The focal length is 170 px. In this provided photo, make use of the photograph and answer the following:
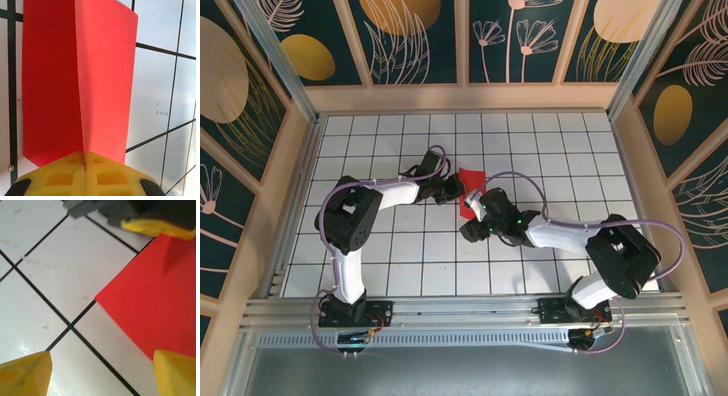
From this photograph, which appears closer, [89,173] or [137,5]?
[89,173]

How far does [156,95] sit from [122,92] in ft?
0.24

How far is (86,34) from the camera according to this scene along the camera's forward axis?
0.10 metres

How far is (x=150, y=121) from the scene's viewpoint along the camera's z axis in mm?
197

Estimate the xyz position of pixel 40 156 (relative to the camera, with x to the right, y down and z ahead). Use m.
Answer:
(-0.033, 0.034, 0.097)

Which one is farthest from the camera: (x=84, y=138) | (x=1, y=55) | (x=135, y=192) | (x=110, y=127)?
(x=110, y=127)

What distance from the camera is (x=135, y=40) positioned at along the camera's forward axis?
0.15 meters

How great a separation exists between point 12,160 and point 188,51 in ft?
0.82

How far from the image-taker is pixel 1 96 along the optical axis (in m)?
0.08

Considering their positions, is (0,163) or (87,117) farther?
(87,117)

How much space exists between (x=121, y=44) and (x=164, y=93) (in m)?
0.11

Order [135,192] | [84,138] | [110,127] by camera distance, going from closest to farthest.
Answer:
[135,192]
[84,138]
[110,127]

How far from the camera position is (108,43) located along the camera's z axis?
0.398 feet

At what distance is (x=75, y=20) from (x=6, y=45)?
4.0cm

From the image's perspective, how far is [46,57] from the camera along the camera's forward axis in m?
0.09

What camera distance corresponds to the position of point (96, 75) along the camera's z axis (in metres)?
0.12

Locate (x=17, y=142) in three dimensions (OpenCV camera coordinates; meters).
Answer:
(-0.044, 0.025, 0.091)

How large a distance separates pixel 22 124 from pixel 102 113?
5.6cm

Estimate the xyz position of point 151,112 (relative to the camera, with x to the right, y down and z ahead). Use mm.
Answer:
(58, 16, 198)

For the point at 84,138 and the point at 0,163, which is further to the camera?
the point at 84,138

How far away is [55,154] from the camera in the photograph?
100 mm

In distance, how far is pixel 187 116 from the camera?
0.28 m

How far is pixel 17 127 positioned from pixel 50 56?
4.2cm
